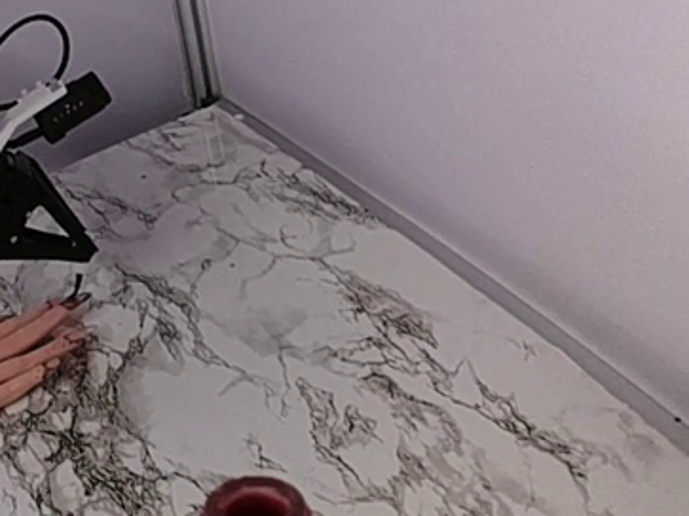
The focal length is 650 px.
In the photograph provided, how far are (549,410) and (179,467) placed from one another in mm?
244

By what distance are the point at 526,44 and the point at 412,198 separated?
0.204 meters

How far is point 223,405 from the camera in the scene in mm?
427

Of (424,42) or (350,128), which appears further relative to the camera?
(350,128)

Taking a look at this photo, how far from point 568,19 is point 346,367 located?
272mm

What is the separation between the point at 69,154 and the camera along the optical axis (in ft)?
2.387

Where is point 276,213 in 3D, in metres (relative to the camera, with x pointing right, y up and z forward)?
(-0.061, 0.040, 0.588)

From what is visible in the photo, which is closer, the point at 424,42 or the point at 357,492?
the point at 357,492

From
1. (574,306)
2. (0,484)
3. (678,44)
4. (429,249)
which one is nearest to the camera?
(678,44)

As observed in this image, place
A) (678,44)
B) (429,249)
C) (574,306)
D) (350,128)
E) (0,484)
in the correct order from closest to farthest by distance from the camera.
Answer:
1. (678,44)
2. (0,484)
3. (574,306)
4. (429,249)
5. (350,128)

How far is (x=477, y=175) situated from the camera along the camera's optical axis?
1.649 ft

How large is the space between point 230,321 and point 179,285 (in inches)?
2.47

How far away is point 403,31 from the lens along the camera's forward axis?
1.633 feet

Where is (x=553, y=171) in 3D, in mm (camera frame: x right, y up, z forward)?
(146, 59, 440)

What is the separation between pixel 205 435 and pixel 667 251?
31.9 centimetres

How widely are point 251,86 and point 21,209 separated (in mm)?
383

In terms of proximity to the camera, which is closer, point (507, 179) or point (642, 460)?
point (642, 460)

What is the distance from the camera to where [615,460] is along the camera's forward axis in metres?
0.384

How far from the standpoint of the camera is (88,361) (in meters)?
0.456

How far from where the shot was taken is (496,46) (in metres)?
0.431

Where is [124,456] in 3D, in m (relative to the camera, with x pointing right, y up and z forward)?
(-0.140, -0.130, 0.395)

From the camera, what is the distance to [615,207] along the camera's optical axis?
0.406 m

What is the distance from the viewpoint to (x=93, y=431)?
1.339 ft
